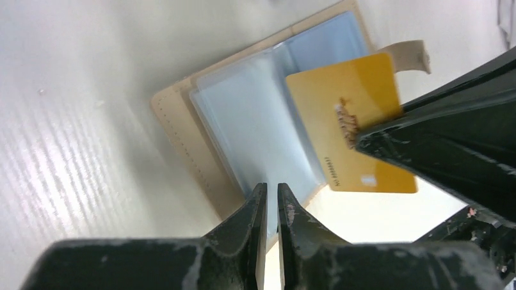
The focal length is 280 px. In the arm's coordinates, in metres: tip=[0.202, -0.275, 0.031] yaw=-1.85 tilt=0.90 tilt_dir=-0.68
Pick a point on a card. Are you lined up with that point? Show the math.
Card: pixel (344, 93)
Spot straight below the gripper: (255, 182)
Offset right in the image ≈ 0.029 m
Offset up in the image ≈ 0.050 m
Image right, in the arm's axes = (cos(yaw), sin(yaw)) = (cos(-1.85), sin(-1.85)) = (-0.276, -0.961)
Image up, in the arm's axes = (-sin(yaw), cos(yaw)) = (0.961, -0.276)
Move = offset right × image right + offset up × image up = 0.029 × (-0.276, -0.961) + 0.050 × (0.961, -0.276) = (0.040, -0.042) m
New position = tip + move = (0.202, -0.275) + (0.040, -0.042) = (0.242, -0.317) m
Distance to move = √(0.040² + (-0.042)²) = 0.058 m
Lined up (within 0.02 m)? 0.058 ≥ 0.02, so no
